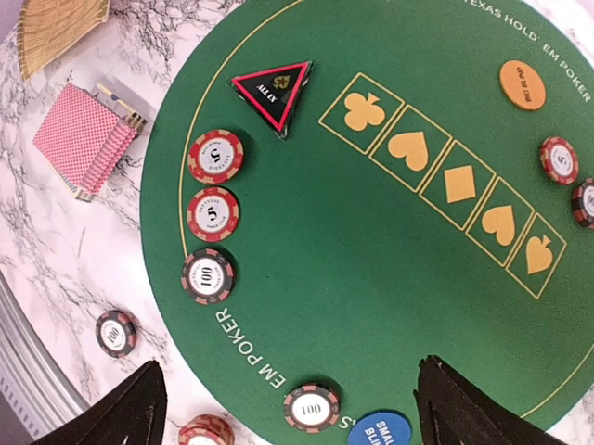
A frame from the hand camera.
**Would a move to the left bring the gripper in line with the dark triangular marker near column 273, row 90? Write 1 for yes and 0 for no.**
1

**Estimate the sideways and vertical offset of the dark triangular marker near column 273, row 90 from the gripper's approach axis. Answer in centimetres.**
1 centimetre to the left; 8 centimetres up

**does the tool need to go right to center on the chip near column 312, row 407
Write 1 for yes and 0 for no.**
1

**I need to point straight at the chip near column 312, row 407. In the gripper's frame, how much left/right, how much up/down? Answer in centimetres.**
2 centimetres right, 12 centimetres down

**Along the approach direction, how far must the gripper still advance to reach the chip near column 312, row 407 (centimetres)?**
6 centimetres

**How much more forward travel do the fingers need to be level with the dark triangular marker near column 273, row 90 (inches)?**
7 inches

